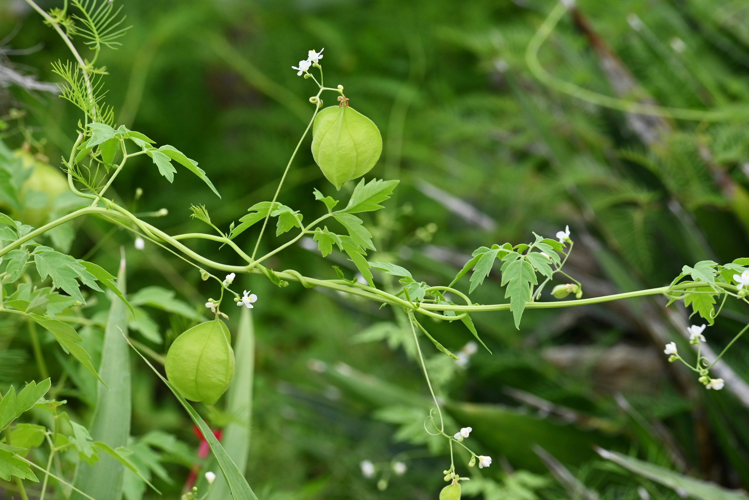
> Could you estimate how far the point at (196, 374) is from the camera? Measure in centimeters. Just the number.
28.9
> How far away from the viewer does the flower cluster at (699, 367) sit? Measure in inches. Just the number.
12.3
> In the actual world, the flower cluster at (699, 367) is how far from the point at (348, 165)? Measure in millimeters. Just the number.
171
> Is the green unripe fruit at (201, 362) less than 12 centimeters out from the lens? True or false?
false
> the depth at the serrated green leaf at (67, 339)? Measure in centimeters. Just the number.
26.9
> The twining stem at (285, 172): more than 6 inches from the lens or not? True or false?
true
